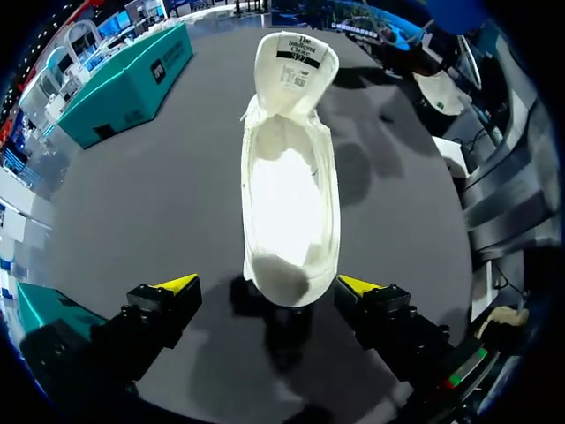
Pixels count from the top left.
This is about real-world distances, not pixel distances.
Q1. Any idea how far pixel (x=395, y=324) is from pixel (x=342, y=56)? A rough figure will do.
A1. roughly 64 centimetres

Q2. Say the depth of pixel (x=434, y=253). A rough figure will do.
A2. roughly 21 centimetres

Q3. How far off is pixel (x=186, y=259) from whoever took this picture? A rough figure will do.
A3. roughly 21 centimetres

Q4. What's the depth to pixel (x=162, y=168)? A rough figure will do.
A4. roughly 26 centimetres

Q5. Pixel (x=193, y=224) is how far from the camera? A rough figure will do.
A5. roughly 22 centimetres

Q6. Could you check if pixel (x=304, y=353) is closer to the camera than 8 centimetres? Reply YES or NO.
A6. NO

